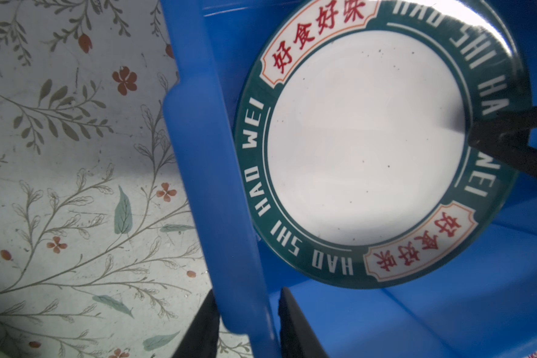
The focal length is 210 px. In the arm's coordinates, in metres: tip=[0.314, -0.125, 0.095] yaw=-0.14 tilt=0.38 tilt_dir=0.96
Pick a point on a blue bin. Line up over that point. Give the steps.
Blue bin: pixel (424, 331)
Going straight down, the gripper lands at: (245, 301)
Offset right in the picture ~ 0.115 m
Offset up in the picture ~ -0.041 m
Picture right, in the arm's axes = (cos(yaw), sin(yaw)) = (cos(-0.14), sin(-0.14)) = (0.990, -0.140)
Picture up, in the arm's axes = (-sin(yaw), cos(yaw)) = (0.140, 0.990)
Move = offset right * picture right + offset up * picture up = 0.115 * (0.990, -0.140) + (-0.041) * (0.140, 0.990) = (0.108, -0.057) m
Goal = tip + move = (0.314, -0.125) + (0.108, -0.057) = (0.422, -0.182) m
Length of the move = sqrt(0.108**2 + (-0.057)**2) = 0.122 m
Lined up already (within 0.02 m)? 0.122 >= 0.02, so no
